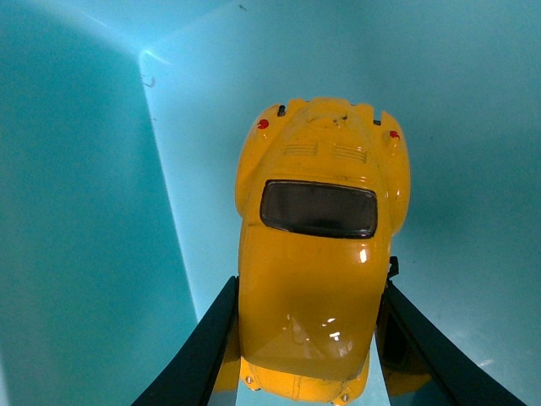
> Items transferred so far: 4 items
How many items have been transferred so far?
4 items
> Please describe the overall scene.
A yellow toy car is seen from above between the two dark fingers of a gripper. The surrounding surfaces are smooth and turquoise, and they appear to be the inside of a bin or similar container.
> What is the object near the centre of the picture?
It is a yellow toy car with a dark rear window.
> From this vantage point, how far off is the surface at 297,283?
3.0 in
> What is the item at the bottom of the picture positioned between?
It is positioned between the two dark fingers of the gripper.
